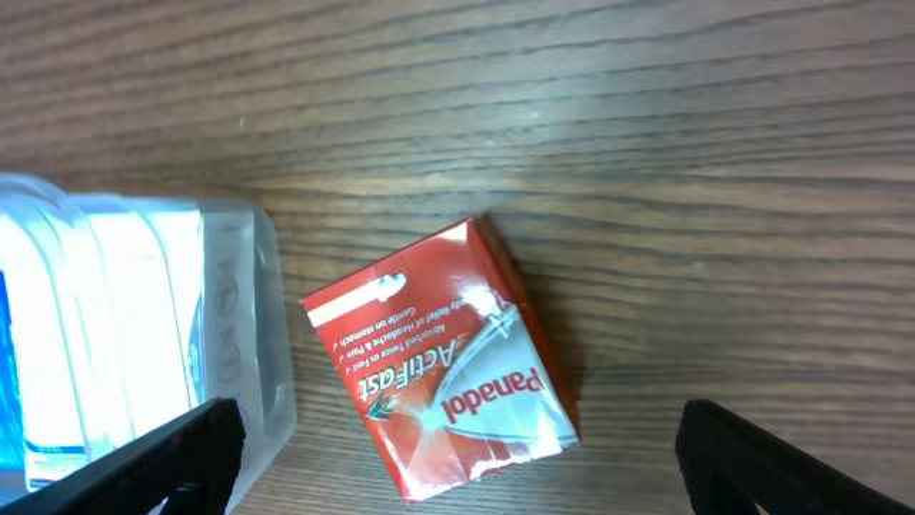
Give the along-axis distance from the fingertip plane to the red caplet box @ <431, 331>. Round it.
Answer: Approximately 6 centimeters.
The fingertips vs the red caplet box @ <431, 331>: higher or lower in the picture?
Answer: In the picture, the fingertips appear lower than the red caplet box @ <431, 331>.
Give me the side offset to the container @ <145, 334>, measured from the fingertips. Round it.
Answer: About 11 centimeters to the left, I think.
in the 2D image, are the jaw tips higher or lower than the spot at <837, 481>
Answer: In the 2D image, the jaw tips appear higher than the spot at <837, 481>.
